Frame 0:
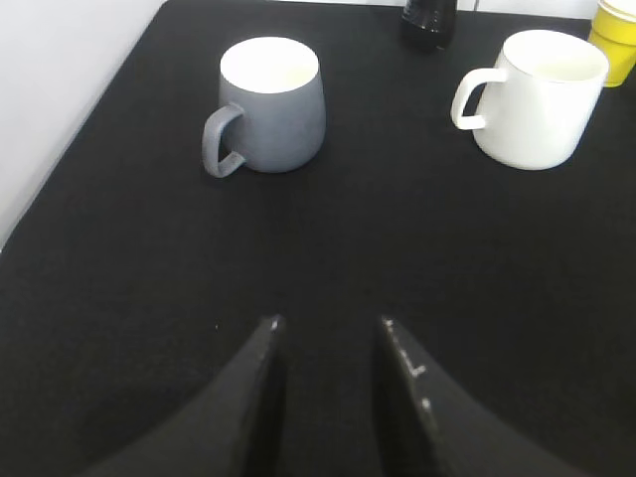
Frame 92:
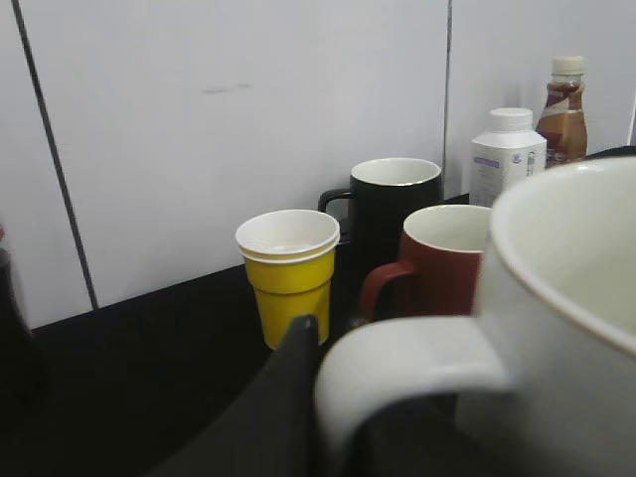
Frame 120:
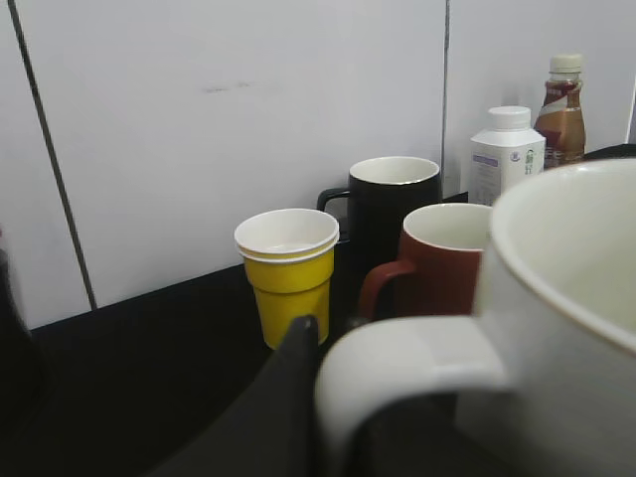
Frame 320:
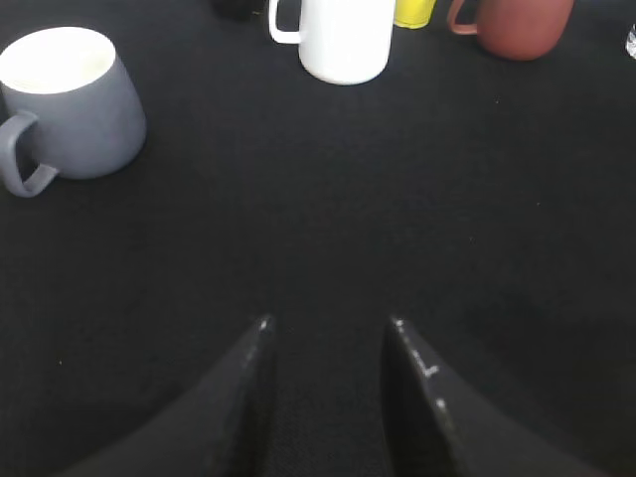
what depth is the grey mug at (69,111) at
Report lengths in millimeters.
About 315 mm
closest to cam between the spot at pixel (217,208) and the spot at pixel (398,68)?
The spot at pixel (217,208)
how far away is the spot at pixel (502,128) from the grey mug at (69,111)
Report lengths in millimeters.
About 341 mm
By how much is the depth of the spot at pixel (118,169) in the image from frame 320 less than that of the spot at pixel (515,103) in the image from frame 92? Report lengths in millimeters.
263 mm
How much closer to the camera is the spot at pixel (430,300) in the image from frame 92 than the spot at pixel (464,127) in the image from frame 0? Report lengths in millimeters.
116 mm
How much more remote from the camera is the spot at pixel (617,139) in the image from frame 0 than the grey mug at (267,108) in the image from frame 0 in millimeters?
About 101 mm
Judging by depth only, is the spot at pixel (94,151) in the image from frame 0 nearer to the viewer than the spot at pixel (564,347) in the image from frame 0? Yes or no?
No
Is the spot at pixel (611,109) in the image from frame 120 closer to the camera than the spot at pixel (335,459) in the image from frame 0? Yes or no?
No
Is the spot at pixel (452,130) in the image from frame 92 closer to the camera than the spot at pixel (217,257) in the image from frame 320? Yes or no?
No
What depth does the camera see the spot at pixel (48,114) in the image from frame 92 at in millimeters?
About 355 mm
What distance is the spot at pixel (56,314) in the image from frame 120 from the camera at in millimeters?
About 399 mm
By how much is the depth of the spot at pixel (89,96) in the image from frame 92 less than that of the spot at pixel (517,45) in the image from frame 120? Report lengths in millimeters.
236 mm
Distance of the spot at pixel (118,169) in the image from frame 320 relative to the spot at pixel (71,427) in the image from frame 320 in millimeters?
About 186 mm
